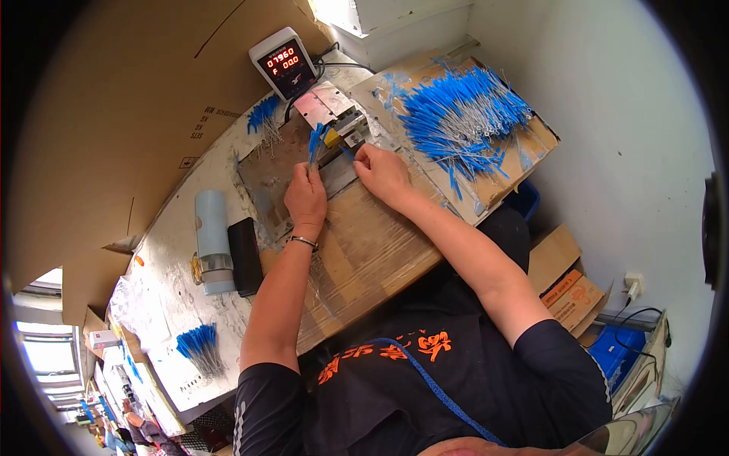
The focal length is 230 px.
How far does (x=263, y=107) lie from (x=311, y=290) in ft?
1.46

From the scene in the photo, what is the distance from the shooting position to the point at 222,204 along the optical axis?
46.5 cm

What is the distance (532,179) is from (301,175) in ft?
2.93

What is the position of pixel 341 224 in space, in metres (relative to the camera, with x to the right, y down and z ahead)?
(-0.048, -0.013, 0.438)

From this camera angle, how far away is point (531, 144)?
40.8cm

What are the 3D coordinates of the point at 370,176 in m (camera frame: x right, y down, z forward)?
(0.006, -0.091, 0.377)

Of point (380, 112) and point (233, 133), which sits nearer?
point (380, 112)

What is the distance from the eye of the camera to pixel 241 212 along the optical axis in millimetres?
481

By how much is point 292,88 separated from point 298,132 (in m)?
0.12

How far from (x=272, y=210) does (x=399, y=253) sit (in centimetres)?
26.9

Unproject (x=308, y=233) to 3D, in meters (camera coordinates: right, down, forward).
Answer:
(-0.100, 0.004, 0.390)

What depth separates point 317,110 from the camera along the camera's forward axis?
1.421ft

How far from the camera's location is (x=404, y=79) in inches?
18.19

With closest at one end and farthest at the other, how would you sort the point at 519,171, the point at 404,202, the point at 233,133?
the point at 404,202, the point at 519,171, the point at 233,133

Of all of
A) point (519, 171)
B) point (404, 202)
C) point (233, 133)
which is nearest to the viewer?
point (404, 202)

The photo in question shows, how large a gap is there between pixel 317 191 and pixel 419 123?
0.786ft

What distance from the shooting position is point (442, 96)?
391 mm

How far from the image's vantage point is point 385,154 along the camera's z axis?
0.37 meters

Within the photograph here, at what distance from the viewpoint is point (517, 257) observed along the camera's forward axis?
37.0 centimetres

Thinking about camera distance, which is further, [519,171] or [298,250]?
[519,171]

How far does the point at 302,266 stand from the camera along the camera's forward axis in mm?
348

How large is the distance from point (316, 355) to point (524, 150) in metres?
0.63

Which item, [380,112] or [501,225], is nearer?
[501,225]
